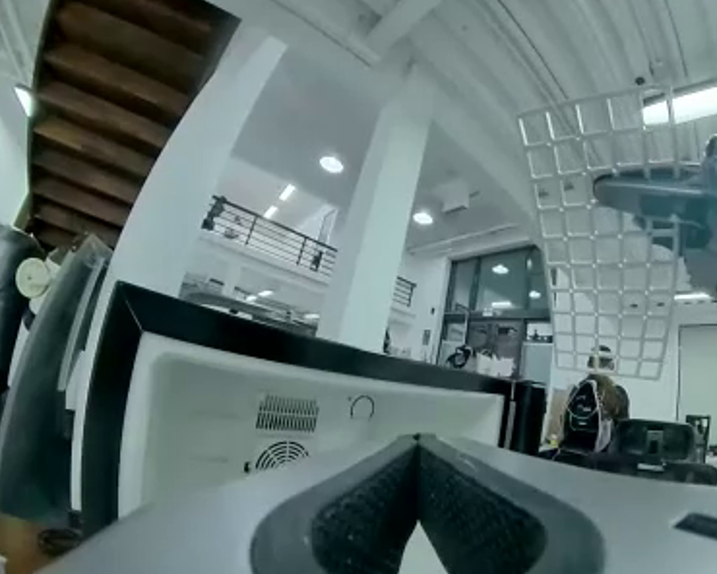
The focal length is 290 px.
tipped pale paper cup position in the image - Not in this picture.
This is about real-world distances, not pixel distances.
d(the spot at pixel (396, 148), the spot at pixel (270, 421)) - 136.9 cm.
